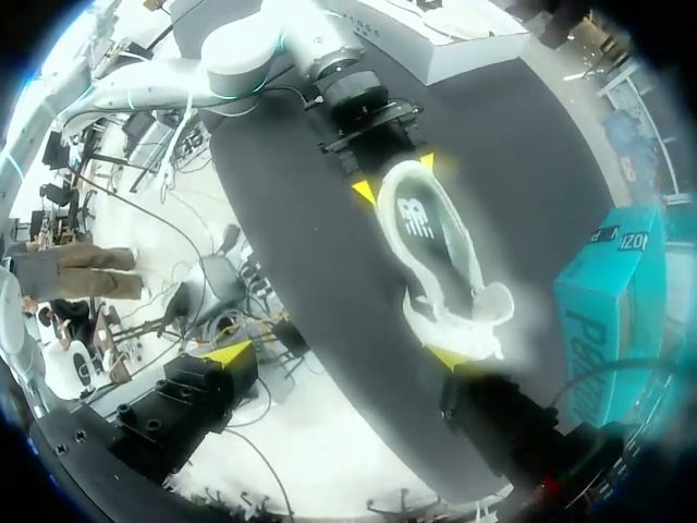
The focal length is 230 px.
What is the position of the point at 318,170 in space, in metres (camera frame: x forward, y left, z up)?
(0.326, 0.034, 0.141)

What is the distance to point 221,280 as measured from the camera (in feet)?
3.200

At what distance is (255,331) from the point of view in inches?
41.27

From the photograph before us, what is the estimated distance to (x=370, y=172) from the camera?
0.311 meters

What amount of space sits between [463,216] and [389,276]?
139 millimetres

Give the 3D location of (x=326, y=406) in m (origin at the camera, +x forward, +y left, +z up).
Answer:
(1.183, 0.088, -0.851)

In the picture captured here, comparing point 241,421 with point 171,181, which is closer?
point 241,421

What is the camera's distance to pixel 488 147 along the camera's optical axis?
0.271 meters

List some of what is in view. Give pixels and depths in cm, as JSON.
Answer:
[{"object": "insole", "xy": [419, 218], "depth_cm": 26.5}]

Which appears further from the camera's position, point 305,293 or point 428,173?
point 305,293

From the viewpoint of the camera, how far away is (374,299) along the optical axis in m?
0.324

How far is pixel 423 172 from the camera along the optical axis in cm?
20.5

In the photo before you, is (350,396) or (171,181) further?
(171,181)

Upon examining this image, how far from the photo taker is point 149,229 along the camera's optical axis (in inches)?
55.09

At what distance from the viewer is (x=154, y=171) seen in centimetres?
132.2

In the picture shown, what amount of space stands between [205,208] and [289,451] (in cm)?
186.1

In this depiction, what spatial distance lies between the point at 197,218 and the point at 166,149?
716 mm

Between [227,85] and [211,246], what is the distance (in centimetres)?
122.3
